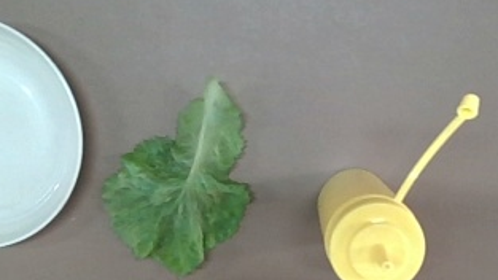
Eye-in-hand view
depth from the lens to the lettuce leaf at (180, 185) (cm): 53.4
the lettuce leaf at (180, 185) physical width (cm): 14.2
